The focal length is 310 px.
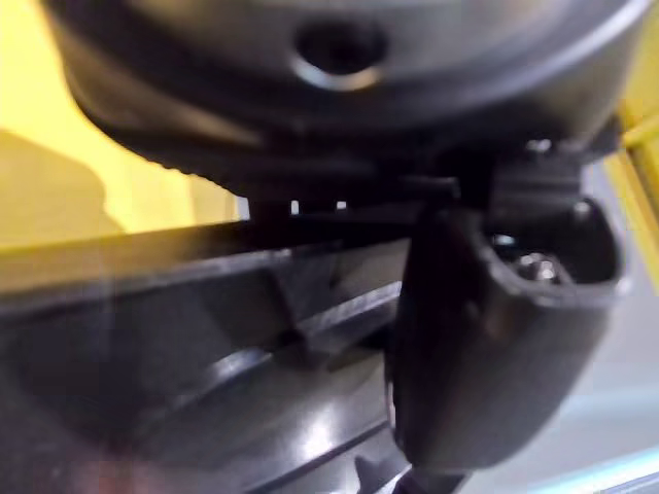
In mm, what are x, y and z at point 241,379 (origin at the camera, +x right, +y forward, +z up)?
(-23, 69, -25)

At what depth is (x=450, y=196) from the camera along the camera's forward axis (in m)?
0.061

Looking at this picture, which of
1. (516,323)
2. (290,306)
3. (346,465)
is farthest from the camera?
(346,465)

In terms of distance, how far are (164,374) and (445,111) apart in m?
0.066

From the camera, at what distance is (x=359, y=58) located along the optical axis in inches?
1.69

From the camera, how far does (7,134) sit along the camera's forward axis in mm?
132

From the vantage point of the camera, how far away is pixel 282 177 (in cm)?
5.9

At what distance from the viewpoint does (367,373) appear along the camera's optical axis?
90mm

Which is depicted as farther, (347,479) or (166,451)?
(347,479)

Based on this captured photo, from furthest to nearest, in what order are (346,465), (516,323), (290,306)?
(346,465) > (290,306) > (516,323)

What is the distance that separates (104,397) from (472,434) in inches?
2.68

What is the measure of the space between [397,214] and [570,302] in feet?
0.135

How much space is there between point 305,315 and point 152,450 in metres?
0.041

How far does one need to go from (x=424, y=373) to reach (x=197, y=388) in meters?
0.046

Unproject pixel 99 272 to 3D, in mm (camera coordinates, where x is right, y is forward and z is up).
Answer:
(-37, 47, -1)

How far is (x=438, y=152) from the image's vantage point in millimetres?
51

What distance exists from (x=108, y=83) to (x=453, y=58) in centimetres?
5.0

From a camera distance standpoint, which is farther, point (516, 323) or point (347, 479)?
point (347, 479)

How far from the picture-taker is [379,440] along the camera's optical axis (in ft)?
0.331

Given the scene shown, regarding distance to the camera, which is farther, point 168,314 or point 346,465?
point 346,465

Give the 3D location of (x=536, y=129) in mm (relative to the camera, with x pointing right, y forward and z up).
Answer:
(32, 50, 22)

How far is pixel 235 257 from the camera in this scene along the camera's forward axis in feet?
0.181

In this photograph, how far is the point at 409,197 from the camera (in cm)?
7.3
